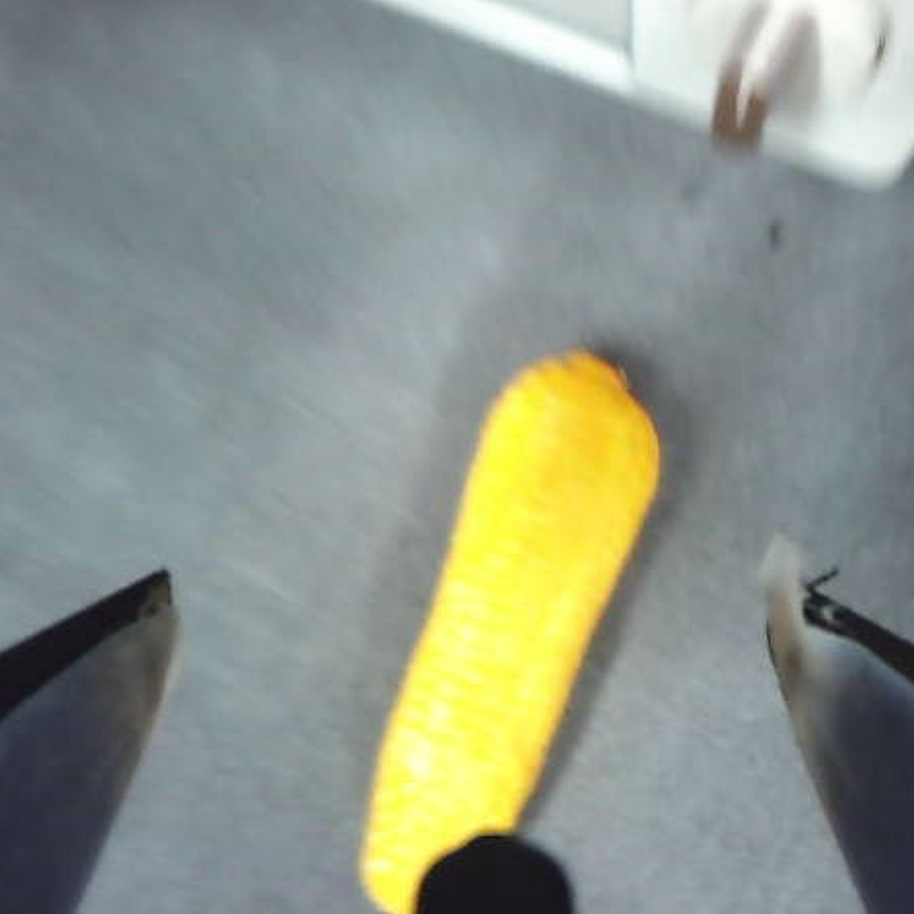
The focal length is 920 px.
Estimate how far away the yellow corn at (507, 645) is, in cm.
22.1
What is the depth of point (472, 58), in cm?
26.1
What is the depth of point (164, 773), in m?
0.25
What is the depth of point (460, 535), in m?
0.23
